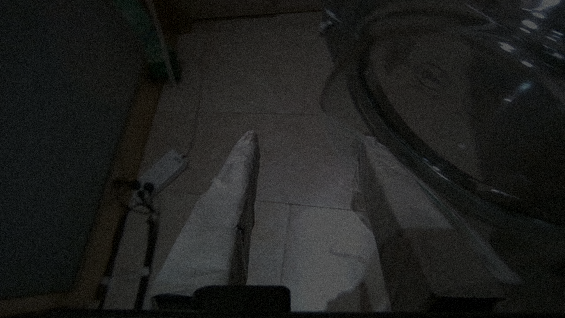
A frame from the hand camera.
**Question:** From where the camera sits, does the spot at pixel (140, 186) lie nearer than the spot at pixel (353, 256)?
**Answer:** no

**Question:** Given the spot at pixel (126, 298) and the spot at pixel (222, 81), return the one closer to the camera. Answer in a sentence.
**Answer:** That would be the spot at pixel (126, 298).

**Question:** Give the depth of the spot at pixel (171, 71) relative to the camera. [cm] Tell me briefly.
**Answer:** Looks like 115.5 centimetres.

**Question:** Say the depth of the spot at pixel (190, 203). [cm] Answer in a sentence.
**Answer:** Its depth is about 103.3 centimetres.

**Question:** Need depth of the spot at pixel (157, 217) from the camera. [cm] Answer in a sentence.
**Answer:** It's 104.8 centimetres away.

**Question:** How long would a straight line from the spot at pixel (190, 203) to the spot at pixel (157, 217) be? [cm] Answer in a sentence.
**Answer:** It comes to 14.0 centimetres.

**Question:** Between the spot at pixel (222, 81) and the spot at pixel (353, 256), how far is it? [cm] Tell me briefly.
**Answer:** roughly 82.1 centimetres

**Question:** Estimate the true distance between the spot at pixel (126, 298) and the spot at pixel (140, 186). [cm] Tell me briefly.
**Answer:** Looks like 38.8 centimetres.

